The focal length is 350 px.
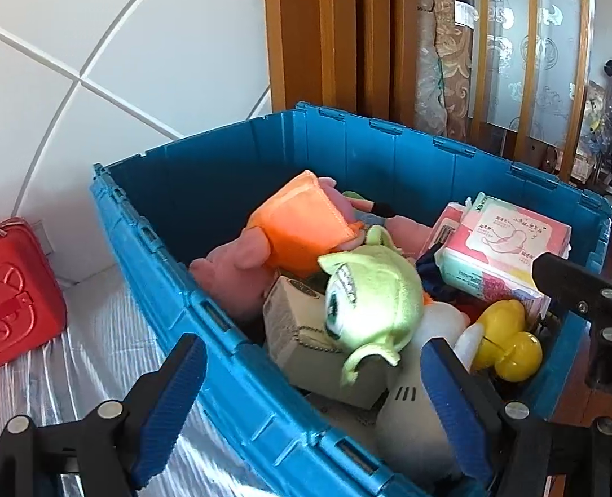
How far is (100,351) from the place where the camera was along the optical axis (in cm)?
52.1

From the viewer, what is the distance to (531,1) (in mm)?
816

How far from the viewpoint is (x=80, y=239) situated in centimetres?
65.6

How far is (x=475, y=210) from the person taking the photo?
0.773 feet

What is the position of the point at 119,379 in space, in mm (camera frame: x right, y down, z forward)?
(-302, 212, 475)

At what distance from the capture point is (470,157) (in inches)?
15.72

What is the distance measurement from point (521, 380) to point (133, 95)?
77.2 centimetres

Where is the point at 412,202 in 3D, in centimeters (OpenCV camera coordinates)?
(15.8, -6.9, 49.6)

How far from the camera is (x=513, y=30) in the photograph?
3.210 feet

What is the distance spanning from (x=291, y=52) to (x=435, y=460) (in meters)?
0.782

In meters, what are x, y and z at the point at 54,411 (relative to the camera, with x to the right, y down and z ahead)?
(-0.407, 0.264, 0.405)

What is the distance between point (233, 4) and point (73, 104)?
1.380 ft

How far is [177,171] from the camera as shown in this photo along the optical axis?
1.703ft

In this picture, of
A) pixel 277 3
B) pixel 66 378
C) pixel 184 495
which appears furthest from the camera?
pixel 277 3

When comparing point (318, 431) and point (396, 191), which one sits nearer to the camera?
point (318, 431)

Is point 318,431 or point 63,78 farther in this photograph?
point 63,78

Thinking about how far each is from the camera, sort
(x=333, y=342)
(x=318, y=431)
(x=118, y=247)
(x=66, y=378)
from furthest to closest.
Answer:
(x=66, y=378)
(x=118, y=247)
(x=333, y=342)
(x=318, y=431)

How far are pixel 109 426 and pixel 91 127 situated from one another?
27.87 inches

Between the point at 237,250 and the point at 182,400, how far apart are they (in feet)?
0.777

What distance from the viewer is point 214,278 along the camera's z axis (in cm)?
32.9

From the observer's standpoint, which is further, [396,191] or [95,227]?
[95,227]

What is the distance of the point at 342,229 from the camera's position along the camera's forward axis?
29.3 cm

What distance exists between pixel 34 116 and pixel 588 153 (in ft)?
12.971
